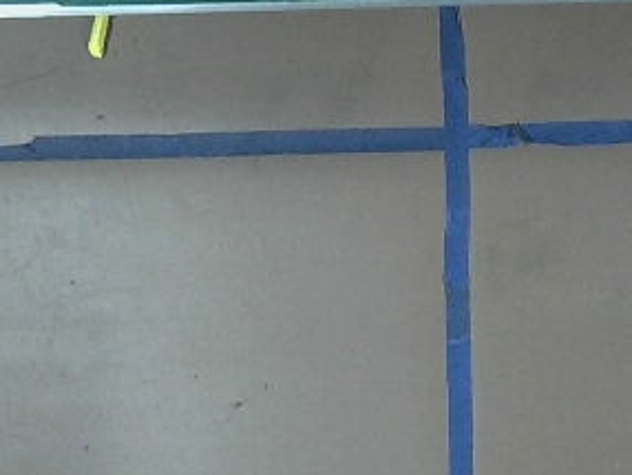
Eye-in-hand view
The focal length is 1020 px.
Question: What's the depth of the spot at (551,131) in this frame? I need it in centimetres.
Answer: about 42.1 centimetres

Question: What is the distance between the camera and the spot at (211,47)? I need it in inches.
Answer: about 16.8 inches

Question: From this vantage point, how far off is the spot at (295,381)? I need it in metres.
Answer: about 0.445 metres

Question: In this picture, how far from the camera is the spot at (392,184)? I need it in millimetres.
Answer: about 429 millimetres

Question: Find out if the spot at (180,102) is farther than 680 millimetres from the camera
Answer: no

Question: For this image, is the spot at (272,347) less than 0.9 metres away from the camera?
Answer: yes

